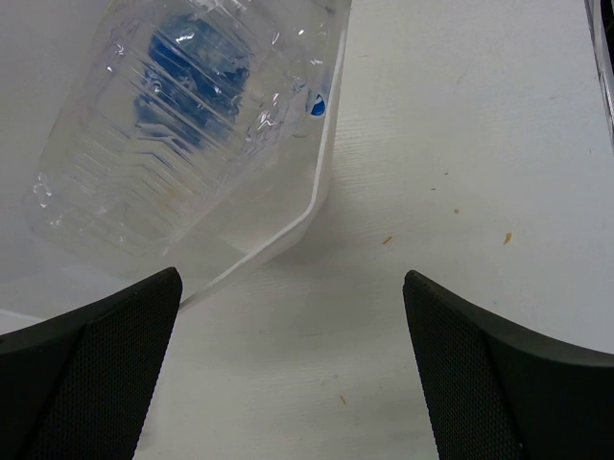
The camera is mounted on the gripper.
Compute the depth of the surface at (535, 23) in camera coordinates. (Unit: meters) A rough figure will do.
0.41 m.
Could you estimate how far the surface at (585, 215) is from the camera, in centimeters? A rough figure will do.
40 cm.
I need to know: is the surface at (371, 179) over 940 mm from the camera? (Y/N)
N.
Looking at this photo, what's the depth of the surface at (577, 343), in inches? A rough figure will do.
15 in.
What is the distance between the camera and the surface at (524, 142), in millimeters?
406 mm.
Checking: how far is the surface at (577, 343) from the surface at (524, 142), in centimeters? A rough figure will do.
22 cm.
